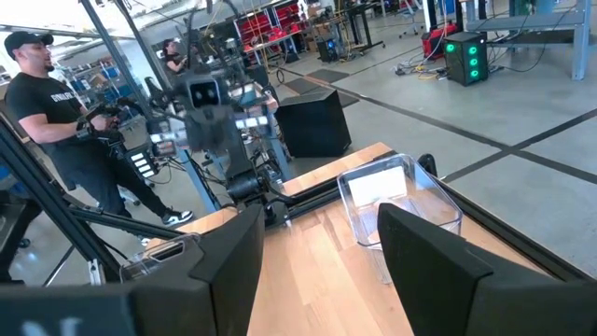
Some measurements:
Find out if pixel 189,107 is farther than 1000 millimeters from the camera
No.
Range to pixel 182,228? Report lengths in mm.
846 millimeters.
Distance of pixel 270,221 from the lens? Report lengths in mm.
715 millimeters.
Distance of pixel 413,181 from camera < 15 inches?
No.
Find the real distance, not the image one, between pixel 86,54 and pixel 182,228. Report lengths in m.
4.048 meters.
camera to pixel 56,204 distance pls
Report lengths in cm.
58.5 centimeters.
